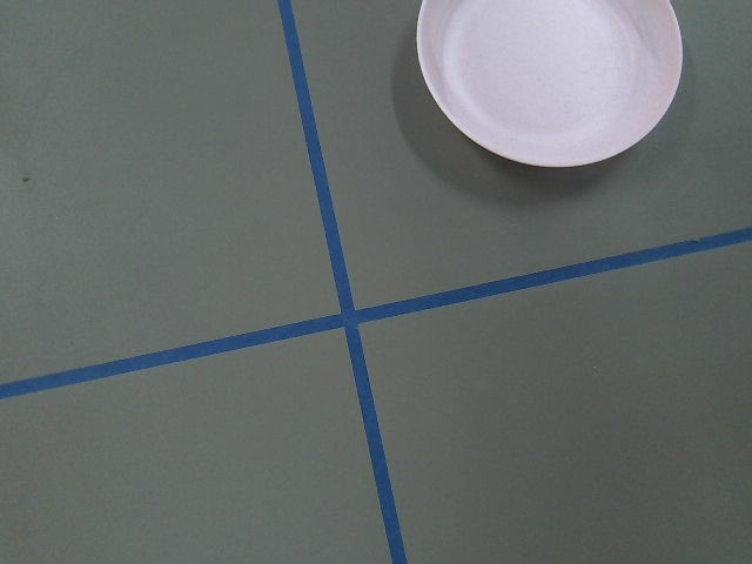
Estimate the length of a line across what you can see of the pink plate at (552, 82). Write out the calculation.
True span ≈ 18.7 cm
Edges: (427, 83), (678, 83)
Span in pixels = 678 - 427 = 251 px
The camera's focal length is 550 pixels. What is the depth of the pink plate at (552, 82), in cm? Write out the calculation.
Distance from the camera = focal length × true span / span in pixels = 550 × 18.7 / 251 = 41.0 cm
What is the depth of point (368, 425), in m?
0.390
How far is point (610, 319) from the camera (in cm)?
40.5
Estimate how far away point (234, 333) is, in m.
0.399
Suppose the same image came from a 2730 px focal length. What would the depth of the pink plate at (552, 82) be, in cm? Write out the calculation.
Distance from the camera = focal length × true span / span in pixels = 2730 × 18.7 / 251 = 203.4 cm
